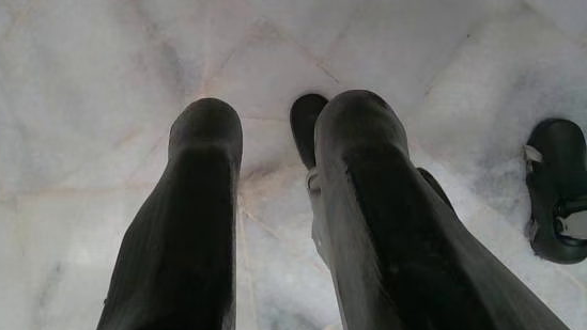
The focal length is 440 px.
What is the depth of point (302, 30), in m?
0.604
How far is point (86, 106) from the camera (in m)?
0.653
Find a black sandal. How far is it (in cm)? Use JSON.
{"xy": [557, 188], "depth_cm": 54.9}
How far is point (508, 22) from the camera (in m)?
0.577
